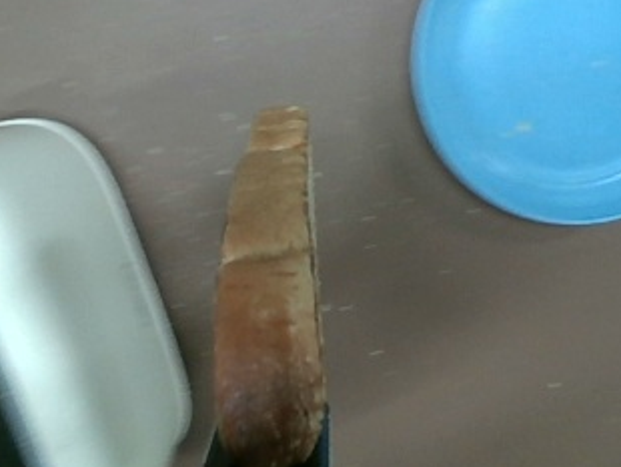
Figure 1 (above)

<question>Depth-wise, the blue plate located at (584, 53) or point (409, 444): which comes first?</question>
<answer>The blue plate located at (584, 53).</answer>
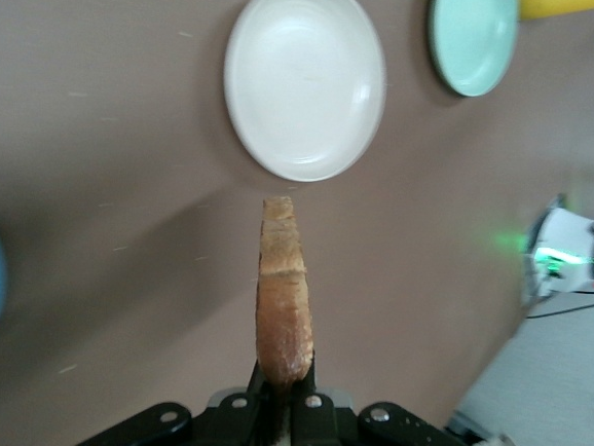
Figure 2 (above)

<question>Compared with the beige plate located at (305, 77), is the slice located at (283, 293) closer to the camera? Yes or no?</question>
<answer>Yes.</answer>
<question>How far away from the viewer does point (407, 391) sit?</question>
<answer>0.717m.</answer>
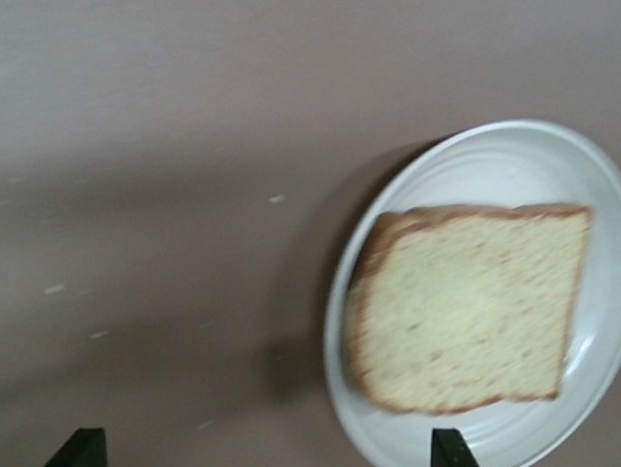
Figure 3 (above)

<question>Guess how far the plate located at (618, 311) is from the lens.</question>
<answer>0.340m.</answer>
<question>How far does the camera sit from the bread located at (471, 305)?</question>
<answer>0.307m.</answer>
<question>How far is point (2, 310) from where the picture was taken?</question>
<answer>0.224m.</answer>
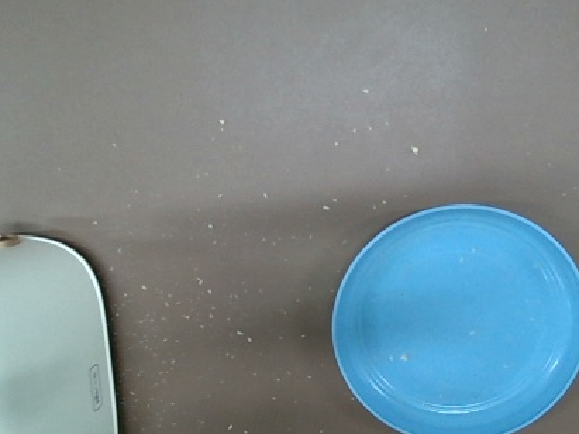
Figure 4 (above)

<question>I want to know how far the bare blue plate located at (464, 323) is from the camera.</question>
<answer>0.425m.</answer>
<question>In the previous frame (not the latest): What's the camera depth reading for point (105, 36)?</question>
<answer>0.220m.</answer>
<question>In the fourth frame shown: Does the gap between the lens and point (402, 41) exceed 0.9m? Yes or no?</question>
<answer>No.</answer>
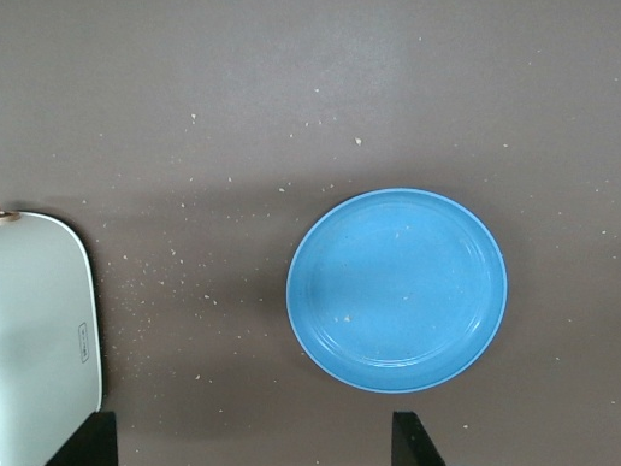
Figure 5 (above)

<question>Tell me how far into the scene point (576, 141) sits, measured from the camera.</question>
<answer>0.423m.</answer>
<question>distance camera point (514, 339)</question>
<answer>0.465m.</answer>
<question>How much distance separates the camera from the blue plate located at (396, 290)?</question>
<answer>0.445m.</answer>
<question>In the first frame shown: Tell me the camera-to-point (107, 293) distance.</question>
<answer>0.402m.</answer>
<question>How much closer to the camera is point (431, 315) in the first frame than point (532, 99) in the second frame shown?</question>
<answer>0.246m.</answer>
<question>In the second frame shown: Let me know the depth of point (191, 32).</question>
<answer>0.354m.</answer>
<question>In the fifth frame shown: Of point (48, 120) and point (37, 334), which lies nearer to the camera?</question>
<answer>Point (37, 334).</answer>
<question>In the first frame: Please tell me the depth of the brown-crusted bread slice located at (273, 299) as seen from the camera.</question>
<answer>0.134m.</answer>
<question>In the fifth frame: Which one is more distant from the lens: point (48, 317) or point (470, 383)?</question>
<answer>Point (470, 383).</answer>
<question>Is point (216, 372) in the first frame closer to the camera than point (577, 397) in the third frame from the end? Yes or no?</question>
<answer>Yes.</answer>
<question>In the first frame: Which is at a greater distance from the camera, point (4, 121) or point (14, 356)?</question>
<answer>Point (4, 121).</answer>
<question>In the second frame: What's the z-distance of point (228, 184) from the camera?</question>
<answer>0.411m.</answer>
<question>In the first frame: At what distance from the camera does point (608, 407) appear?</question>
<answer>0.521m.</answer>
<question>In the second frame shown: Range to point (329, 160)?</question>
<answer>0.465m.</answer>
